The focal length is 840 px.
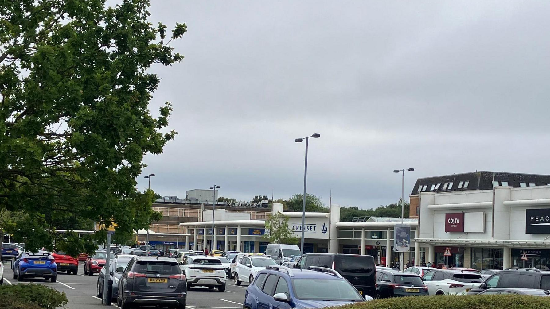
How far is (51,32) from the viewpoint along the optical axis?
47.7ft

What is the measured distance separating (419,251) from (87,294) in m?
40.5

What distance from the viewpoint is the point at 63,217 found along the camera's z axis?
14.6 metres

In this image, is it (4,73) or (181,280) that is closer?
(4,73)

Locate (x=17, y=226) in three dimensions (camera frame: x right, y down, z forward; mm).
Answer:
(-4430, 1242, 14527)

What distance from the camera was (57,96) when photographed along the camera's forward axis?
13.3 m

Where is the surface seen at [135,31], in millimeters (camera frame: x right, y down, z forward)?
(-2353, -2089, 14304)

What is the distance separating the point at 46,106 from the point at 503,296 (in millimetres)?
7798

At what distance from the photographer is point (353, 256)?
29.3 m

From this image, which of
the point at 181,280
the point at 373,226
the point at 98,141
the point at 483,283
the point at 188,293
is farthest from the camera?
the point at 373,226

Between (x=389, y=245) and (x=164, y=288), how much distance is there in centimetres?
5308

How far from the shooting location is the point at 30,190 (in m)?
14.4

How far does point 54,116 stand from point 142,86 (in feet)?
5.25

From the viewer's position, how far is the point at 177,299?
22.4m

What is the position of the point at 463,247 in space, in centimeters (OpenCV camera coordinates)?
(1419, 703, 6230)

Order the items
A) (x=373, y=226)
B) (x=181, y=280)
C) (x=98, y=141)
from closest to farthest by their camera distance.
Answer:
(x=98, y=141) → (x=181, y=280) → (x=373, y=226)

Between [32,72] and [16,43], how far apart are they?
812mm

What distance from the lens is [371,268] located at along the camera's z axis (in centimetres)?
2930

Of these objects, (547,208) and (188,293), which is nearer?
(188,293)

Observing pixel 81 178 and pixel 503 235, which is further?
pixel 503 235

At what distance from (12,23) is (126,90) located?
2.12 m

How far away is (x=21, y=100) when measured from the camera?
1390 cm

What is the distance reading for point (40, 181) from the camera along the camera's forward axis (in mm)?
14513
